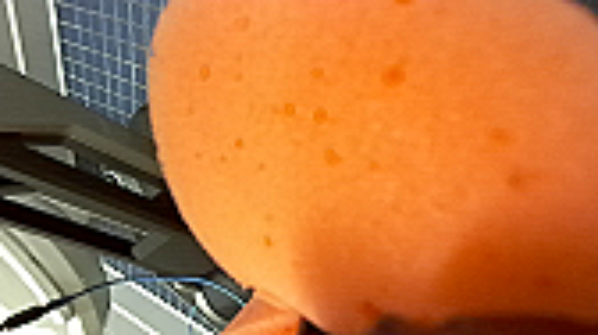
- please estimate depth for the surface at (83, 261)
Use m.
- approximately 0.600 m
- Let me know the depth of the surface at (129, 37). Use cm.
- approximately 79.5 cm
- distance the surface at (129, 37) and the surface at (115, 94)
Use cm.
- approximately 18.2 cm
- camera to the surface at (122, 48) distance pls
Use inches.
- approximately 32.2 in
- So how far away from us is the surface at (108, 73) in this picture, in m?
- approximately 0.874 m
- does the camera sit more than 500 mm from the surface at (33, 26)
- yes
